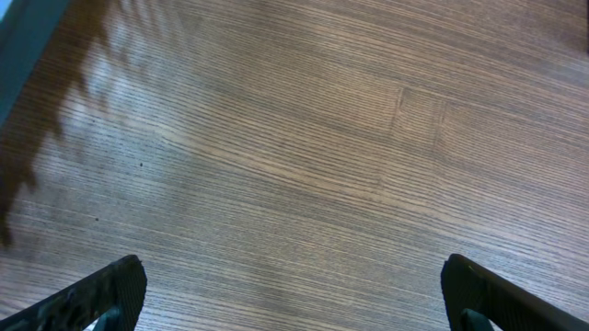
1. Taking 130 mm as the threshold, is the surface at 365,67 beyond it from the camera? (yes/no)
Yes.
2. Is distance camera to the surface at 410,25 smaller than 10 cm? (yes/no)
No.
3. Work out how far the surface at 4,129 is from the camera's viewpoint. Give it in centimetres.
It's about 19.7 cm away.
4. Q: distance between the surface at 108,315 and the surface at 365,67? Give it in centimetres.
About 22.0 cm, straight-line.
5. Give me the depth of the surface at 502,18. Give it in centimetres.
25.5 cm from the camera.
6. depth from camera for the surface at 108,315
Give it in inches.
Estimated at 3.3 in.
